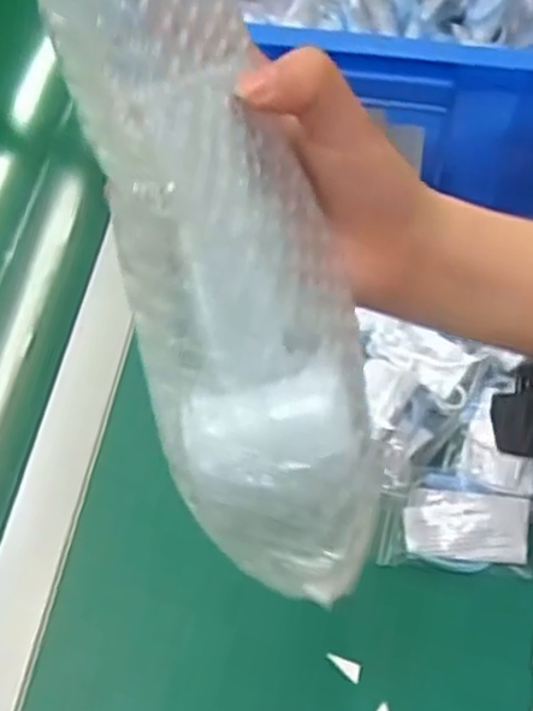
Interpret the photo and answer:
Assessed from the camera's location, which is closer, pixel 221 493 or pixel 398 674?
pixel 221 493

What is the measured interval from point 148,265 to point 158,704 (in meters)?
0.36

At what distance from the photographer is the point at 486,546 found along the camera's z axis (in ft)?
1.60

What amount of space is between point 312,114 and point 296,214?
0.03 meters

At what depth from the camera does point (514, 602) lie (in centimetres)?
48.3

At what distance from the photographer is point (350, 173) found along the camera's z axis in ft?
0.89

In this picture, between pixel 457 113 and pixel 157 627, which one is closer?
pixel 157 627

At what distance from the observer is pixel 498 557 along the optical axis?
0.49 m

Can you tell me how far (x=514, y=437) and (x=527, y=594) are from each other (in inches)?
7.03

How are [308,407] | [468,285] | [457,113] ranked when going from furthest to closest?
1. [457,113]
2. [468,285]
3. [308,407]

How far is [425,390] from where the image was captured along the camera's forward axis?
0.53m

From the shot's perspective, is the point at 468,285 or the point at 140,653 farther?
the point at 140,653

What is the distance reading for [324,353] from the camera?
0.25 m

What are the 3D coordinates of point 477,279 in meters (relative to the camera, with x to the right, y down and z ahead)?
(0.082, -0.029, 0.312)

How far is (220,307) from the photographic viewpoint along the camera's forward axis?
0.744 feet

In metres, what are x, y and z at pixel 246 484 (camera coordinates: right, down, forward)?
(-0.006, 0.041, 0.263)

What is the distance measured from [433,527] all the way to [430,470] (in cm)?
3.6

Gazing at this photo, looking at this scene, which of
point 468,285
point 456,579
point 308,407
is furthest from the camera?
point 456,579

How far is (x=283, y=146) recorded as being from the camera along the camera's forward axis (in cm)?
26.1

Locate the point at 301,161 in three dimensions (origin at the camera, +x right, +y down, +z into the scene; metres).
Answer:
(0.012, -0.064, 0.268)

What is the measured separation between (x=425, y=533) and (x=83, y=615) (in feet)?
0.69

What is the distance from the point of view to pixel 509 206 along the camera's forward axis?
2.093ft

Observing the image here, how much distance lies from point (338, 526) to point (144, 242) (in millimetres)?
113
